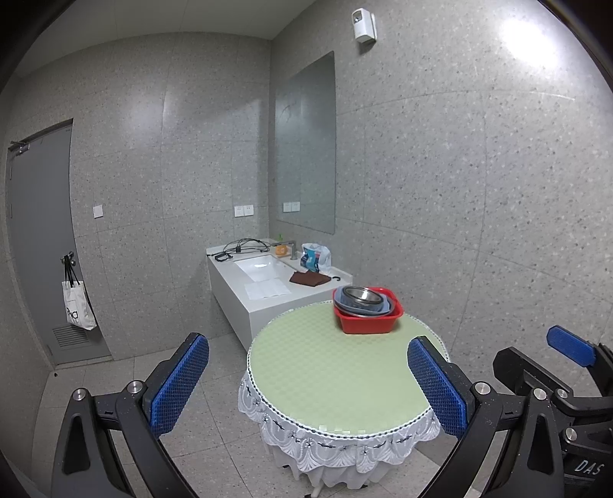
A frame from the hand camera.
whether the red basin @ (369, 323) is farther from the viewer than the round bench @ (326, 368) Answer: yes
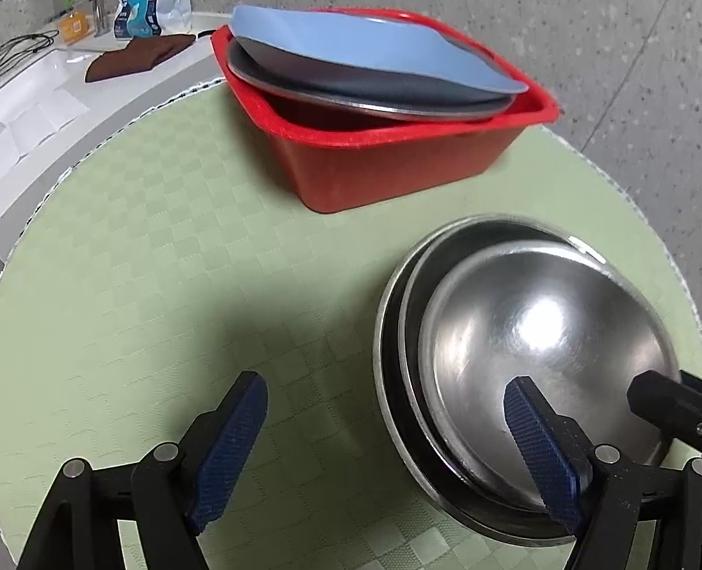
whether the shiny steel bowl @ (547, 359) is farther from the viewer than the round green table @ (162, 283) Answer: no
